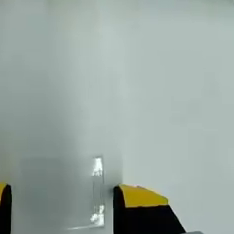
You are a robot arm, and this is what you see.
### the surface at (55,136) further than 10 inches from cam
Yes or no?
no

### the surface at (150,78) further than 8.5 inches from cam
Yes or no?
no

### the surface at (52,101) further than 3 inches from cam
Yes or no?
yes

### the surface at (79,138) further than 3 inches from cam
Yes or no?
yes

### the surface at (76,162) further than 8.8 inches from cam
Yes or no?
no

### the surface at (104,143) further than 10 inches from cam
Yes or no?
no

